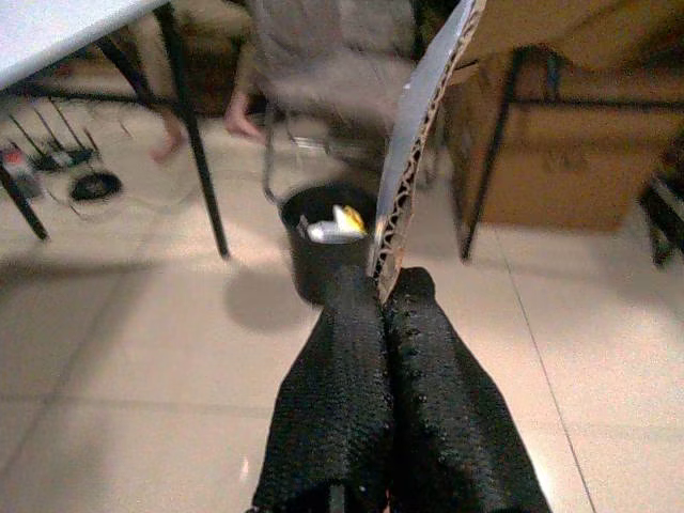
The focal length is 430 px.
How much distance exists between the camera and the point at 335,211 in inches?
43.81

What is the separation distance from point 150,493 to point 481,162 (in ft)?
3.682

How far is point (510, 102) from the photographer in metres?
0.952

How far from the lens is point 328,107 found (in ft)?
3.663

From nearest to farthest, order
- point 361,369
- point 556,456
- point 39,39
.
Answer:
point 361,369 → point 39,39 → point 556,456

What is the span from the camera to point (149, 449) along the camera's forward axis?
868mm

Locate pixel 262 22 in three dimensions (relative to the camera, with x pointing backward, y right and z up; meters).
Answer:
(-1.116, -0.209, 0.593)

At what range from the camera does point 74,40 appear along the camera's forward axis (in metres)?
0.575

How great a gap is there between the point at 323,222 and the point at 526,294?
0.572m

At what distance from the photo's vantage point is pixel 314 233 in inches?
42.98

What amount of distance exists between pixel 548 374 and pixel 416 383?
106.1 cm

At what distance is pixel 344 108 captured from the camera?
3.586 ft

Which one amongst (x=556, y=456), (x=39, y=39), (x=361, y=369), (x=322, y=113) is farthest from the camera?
(x=322, y=113)

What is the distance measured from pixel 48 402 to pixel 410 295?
3.661 ft

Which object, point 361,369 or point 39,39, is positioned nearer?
point 361,369

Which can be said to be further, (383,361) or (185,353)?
(185,353)

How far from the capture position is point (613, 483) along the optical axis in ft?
2.711

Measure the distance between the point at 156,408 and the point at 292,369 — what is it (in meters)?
0.995

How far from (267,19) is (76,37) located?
655 millimetres

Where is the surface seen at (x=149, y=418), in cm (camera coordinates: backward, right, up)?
(-91.1, -40.8, -34.7)

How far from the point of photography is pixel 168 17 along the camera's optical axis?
0.838 metres

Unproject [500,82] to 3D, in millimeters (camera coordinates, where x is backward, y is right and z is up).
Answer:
(-1072, 389, 421)

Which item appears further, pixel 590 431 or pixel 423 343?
pixel 590 431
